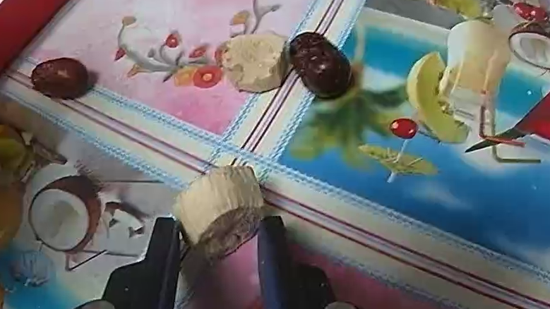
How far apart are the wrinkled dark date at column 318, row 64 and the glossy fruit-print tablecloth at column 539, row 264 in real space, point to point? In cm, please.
Around 10.0 centimetres

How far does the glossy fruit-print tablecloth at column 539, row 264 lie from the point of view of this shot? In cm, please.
Around 10.0 centimetres

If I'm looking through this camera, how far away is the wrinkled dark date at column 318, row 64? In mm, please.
Around 145 millimetres

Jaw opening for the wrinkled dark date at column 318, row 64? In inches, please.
Around 0.7 inches

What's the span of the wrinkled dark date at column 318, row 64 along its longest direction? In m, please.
Around 0.027 metres

